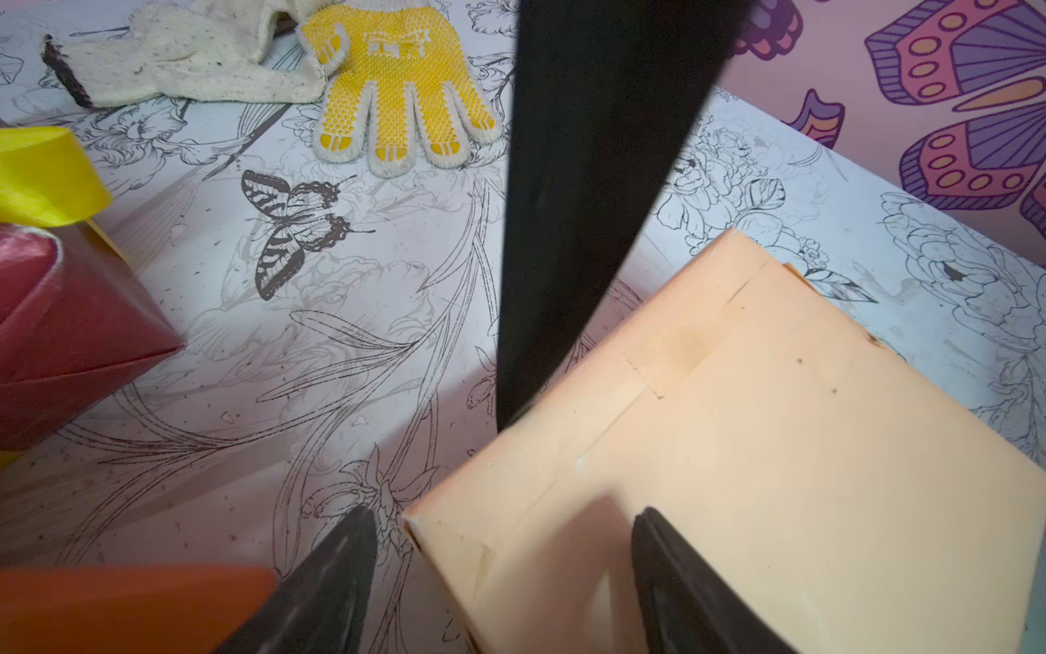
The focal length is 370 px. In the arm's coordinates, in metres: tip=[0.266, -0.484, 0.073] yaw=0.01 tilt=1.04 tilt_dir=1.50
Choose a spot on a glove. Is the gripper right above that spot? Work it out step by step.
Glove: at (405, 80)
Where the gripper would land: (506, 527)
Offset right in the picture ≈ -0.069 m
Offset up in the picture ≈ 0.278 m
Picture right, in the arm's axes = (cos(yaw), sin(yaw)) = (cos(0.01), sin(0.01)) = (1.000, 0.010)
Picture up, in the arm's axes = (-sin(yaw), cos(yaw)) = (-0.010, 1.000)
Move = offset right × picture right + offset up × picture up = -0.069 × (1.000, 0.010) + 0.278 × (-0.010, 1.000) = (-0.072, 0.277) m
Goal = tip + move = (0.266, -0.484) + (-0.072, 0.277) = (0.194, -0.207) m
Length of the move = √((-0.072)² + 0.277²) = 0.286 m
Lined up (within 0.02 m)? 0.286 ≥ 0.02, so no
